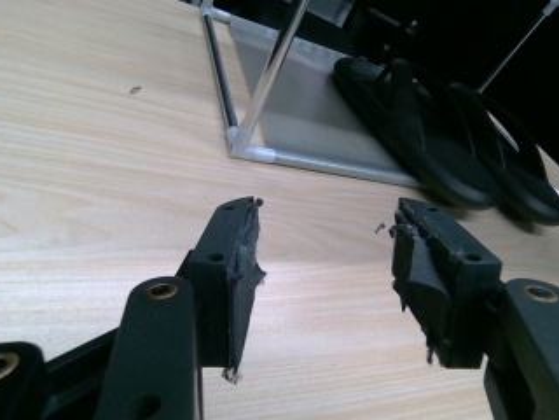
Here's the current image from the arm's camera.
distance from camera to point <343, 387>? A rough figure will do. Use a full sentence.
Point <343, 387> is at a depth of 19 cm.
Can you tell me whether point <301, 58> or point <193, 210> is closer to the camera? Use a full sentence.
The nearer to the camera, of point <301, 58> and point <193, 210>, is point <193, 210>.
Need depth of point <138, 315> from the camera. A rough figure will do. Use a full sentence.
From where the picture was taken, point <138, 315> is about 7 cm away.
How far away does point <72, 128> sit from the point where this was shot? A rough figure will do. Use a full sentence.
By my estimate, point <72, 128> is 24 cm from the camera.
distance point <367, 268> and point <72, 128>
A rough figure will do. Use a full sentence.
The distance from point <367, 268> to point <72, 128> is 21 cm.
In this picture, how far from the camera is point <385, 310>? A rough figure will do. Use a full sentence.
From the viewpoint of this photo, point <385, 310> is 24 cm away.
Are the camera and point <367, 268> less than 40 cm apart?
yes
